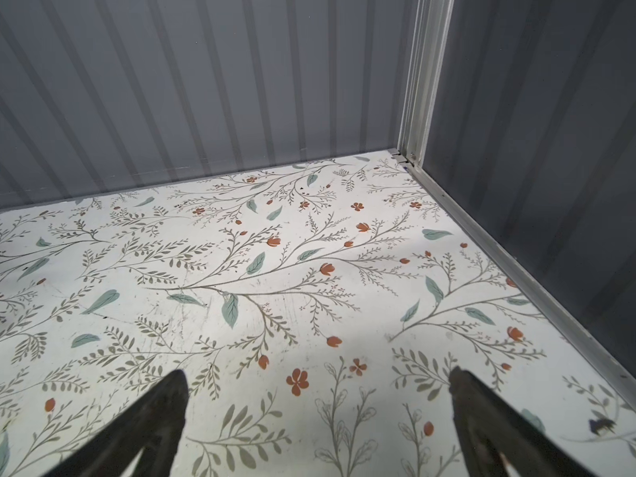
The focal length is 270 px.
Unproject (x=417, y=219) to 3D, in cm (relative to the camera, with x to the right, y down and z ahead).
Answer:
(12.2, -2.2, 32.4)

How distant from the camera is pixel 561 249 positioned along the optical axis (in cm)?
26.5

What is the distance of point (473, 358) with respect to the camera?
202 mm

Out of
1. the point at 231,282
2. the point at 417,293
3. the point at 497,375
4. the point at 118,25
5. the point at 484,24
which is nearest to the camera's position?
the point at 497,375

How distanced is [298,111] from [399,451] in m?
0.419

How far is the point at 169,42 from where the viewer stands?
1.145 ft

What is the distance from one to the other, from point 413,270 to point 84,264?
35.6 cm

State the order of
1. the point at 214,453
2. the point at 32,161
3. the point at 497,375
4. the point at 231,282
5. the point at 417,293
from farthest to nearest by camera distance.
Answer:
the point at 32,161, the point at 231,282, the point at 417,293, the point at 497,375, the point at 214,453

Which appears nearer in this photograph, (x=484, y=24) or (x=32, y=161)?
(x=484, y=24)

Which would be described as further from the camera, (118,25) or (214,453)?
(118,25)

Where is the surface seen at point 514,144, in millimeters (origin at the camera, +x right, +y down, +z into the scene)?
(220, -98, 292)

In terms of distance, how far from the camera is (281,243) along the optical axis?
31.0 centimetres

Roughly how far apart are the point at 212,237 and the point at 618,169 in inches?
15.16

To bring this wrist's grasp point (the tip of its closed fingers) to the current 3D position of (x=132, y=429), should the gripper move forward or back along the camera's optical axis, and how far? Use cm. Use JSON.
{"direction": "back", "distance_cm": 2.6}

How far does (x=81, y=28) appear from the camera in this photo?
0.325m

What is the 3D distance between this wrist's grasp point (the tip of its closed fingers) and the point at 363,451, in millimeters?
106

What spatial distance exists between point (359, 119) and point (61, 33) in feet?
1.330

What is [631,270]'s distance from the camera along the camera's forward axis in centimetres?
21.0

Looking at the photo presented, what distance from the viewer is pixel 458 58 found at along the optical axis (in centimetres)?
35.5

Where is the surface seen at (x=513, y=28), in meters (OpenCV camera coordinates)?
(0.203, -0.203, 0.268)

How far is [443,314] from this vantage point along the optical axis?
0.230 m

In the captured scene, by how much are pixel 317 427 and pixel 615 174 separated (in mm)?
290

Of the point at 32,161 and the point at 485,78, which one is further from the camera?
the point at 32,161

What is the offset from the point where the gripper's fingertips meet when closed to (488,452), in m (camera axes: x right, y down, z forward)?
(0.050, 0.012, -0.014)

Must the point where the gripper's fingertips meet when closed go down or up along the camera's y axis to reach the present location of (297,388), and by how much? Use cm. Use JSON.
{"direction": "down", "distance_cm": 5.2}

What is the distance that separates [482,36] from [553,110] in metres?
0.130

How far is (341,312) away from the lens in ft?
0.784
